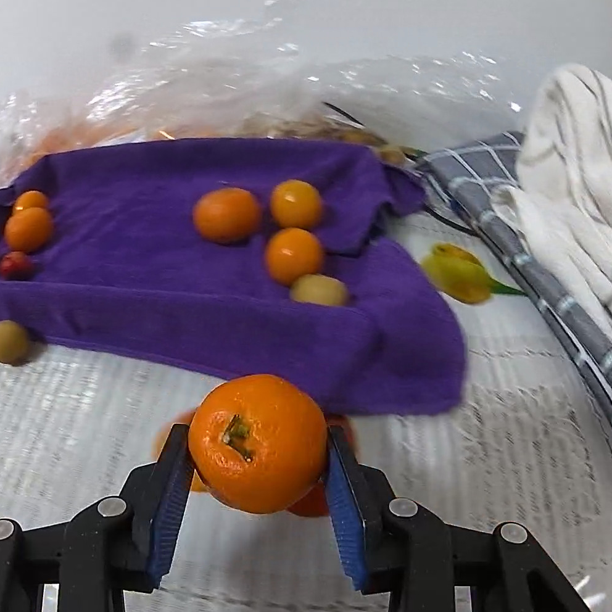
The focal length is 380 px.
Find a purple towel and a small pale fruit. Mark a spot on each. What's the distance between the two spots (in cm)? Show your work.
Purple towel: at (158, 306), depth: about 16.3 cm
Small pale fruit: at (323, 290), depth: about 17.3 cm
Difference across the image: about 7.4 cm
Depth difference = 17.3 - 16.3 = 1.0 cm
Distance = sqrt(difference across the image^2 + depth difference^2) = sqrt(7.4^2 + 1.0^2) = 7.5 cm
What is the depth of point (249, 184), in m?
0.29
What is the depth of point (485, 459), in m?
0.14
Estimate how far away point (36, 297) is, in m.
0.17
